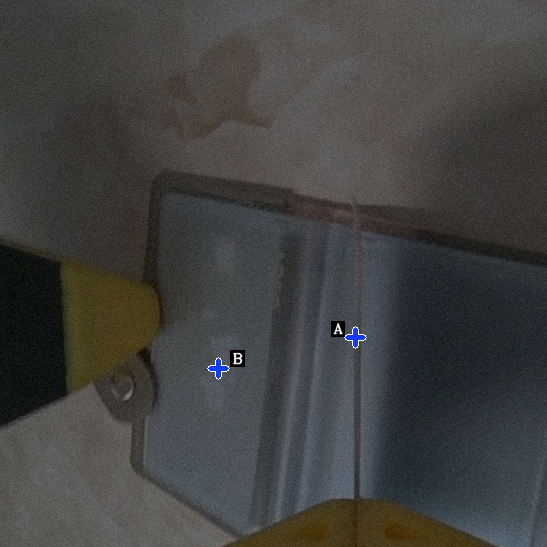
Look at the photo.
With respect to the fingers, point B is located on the left.
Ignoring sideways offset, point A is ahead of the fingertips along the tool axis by 5.8 cm.
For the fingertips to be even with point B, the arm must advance 8.8 cm.
